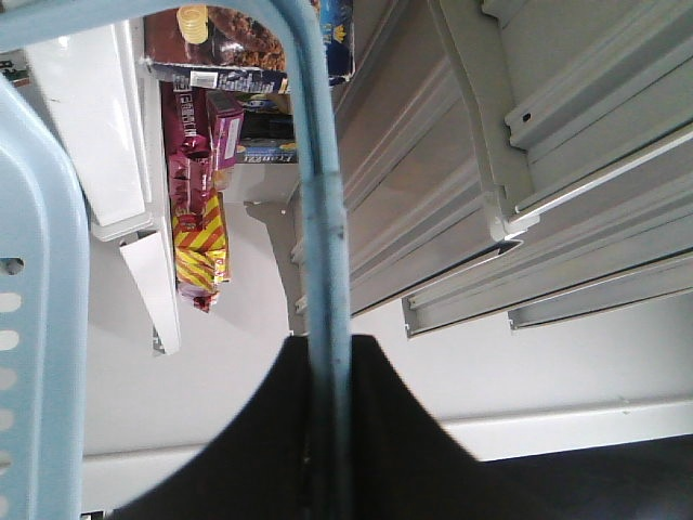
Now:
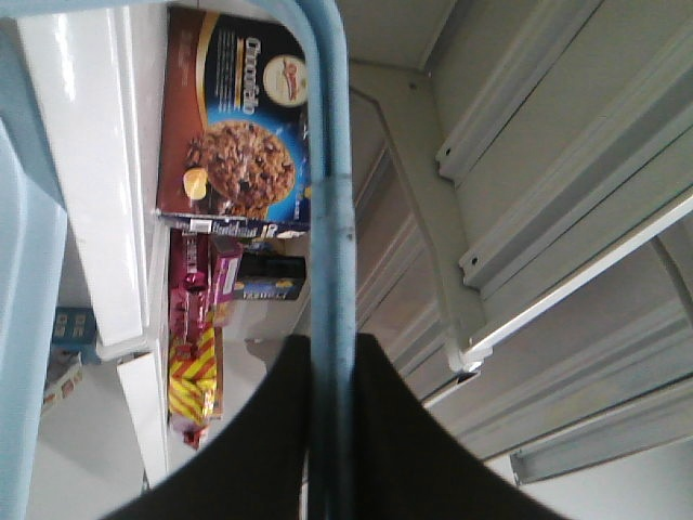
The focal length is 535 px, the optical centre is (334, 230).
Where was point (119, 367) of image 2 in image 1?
[122, 249]
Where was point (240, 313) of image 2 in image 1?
[238, 175]
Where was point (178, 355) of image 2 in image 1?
[182, 225]
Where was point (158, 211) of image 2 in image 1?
[149, 60]
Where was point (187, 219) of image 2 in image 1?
[187, 70]
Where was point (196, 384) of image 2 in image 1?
[205, 254]
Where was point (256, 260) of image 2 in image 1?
[257, 120]
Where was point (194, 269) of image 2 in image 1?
[193, 132]
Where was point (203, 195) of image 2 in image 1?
[203, 38]
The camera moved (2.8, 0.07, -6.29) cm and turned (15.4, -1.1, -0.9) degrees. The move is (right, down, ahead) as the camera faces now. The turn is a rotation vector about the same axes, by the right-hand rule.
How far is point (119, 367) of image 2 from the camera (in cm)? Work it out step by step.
Same point in image 1: (122, 249)
Lens distortion: small
With the camera's turn undone = (122, 249) rotated by (-15.4, 1.1, 0.9) degrees = (123, 394)
Shift in y = 394 − 367 = 27 px
Pixels from centre = 394 − 230 = 164 px
Depth = (focal length × move down − pixels from centre × move ahead) ÷ shift = (535 × 0.07 − 164 × (-6.29)) ÷ 27 = (37.45 − (-1031.56)) ÷ 27 = 1069.01 ÷ 27 = 39.6 cm
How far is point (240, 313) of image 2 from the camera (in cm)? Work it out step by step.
Same point in image 1: (238, 175)
Lens distortion: small
With the camera's turn undone = (238, 175) rotated by (-15.4, 1.1, 0.9) degrees = (248, 318)
Shift in x = 248 − 240 = 8 px, too small to triangulate
Depth by eye ≈ 114.5 cm
